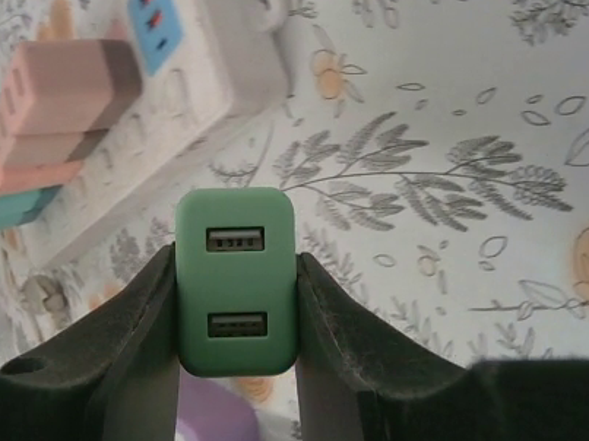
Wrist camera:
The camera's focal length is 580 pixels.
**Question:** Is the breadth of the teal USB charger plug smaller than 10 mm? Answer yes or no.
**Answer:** No

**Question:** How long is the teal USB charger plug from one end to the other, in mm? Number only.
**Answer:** 39

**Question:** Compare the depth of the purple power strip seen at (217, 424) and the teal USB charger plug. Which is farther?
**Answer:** purple power strip

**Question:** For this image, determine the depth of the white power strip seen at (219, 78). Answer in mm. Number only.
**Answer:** 193

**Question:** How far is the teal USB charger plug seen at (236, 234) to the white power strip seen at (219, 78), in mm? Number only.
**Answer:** 87

